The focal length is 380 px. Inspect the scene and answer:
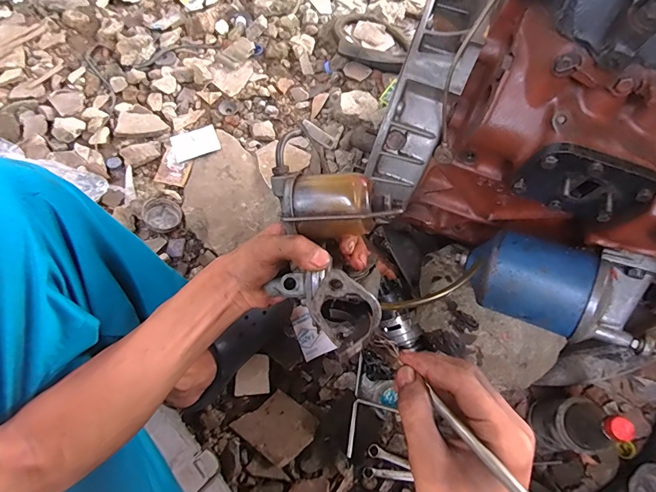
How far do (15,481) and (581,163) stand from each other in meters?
0.554

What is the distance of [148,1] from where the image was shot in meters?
1.045

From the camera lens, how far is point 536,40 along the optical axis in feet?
1.161

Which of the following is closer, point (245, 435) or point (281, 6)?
point (245, 435)

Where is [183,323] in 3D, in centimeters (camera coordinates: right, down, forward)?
(-13.1, 7.0, 34.7)

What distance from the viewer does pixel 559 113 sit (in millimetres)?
367

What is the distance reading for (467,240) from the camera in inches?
24.87

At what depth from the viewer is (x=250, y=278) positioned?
32.7cm

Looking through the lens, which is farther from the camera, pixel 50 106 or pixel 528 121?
pixel 50 106

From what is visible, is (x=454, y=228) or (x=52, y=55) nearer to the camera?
(x=454, y=228)

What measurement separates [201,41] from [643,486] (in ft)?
4.224

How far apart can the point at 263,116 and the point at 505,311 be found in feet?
2.313

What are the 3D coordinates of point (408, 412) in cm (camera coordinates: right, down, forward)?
(5.1, 10.4, 24.0)

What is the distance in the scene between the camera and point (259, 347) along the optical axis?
27.26 inches

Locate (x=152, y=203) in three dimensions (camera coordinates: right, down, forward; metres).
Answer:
(-0.372, -0.090, 0.813)

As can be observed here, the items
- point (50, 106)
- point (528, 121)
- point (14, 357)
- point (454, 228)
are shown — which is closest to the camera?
point (14, 357)

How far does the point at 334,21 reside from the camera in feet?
3.302

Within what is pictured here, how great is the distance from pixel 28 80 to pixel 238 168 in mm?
589

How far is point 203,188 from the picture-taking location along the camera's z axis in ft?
2.726

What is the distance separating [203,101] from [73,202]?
67.1 cm

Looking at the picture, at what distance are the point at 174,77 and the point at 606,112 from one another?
914 mm

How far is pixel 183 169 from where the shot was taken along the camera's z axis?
85.5 centimetres

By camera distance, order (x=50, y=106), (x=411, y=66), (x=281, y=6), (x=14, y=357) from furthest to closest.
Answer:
(x=281, y=6)
(x=50, y=106)
(x=411, y=66)
(x=14, y=357)
